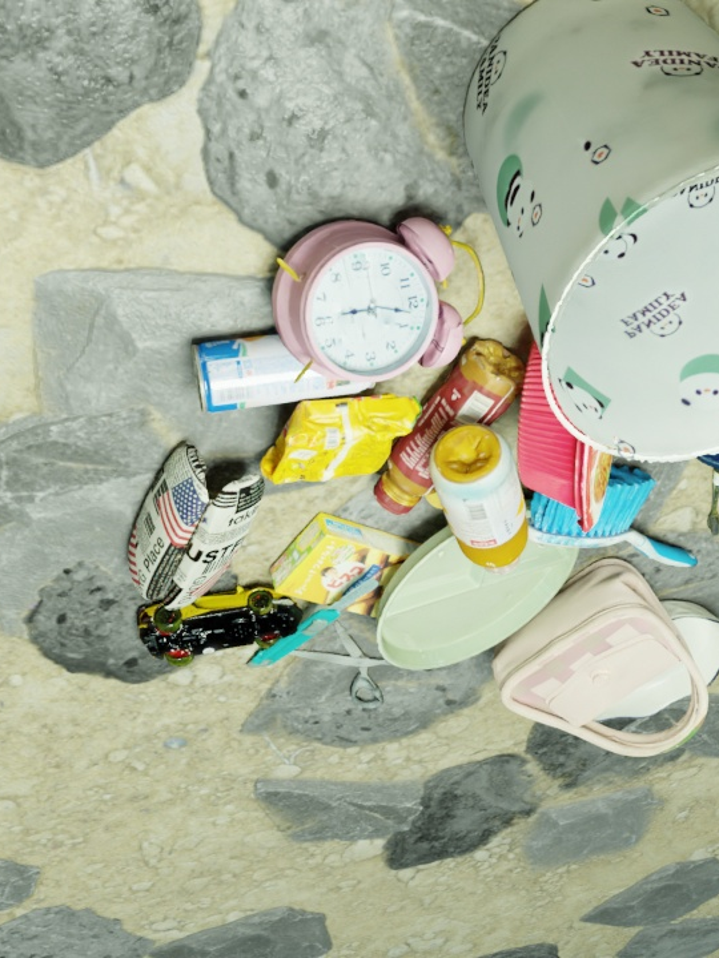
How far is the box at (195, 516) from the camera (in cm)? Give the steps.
Edges: (241, 464), (179, 609)
Real span parallel to the image plane ~ 13.3 cm
Span in the image = sqrt((241 - 179)**2 + (609 - 464)**2) = 158 px
Focal length ~ 1220 px
Distance from the camera = focal length * real span / span in the image = 1220 * 13.3 / 158 = 102.7 cm
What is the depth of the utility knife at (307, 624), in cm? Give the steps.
Edges: (252, 666), (377, 573)
Real span parallel to the image plane ~ 15.2 cm
Span in the image = sqrt((377 - 252)**2 + (666 - 573)**2) = 156 px
Distance from the camera = focal length * real span / span in the image = 1220 * 15.2 / 156 = 118.9 cm
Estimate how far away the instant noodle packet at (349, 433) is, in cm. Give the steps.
Edges: (260, 469), (420, 405)
Real span parallel to the image plane ~ 13.9 cm
Span in the image = sqrt((420 - 260)**2 + (469 - 405)**2) = 172 px
Distance from the camera = focal length * real span / span in the image = 1220 * 13.9 / 172 = 98.6 cm
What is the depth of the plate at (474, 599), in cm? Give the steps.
Edges: (384, 586), (563, 585)
Real span parallel to the image plane ~ 17.7 cm
Span in the image = sqrt((563 - 384)**2 + (586 - 585)**2) = 179 px
Distance from the camera = focal length * real span / span in the image = 1220 * 17.7 / 179 = 120.6 cm
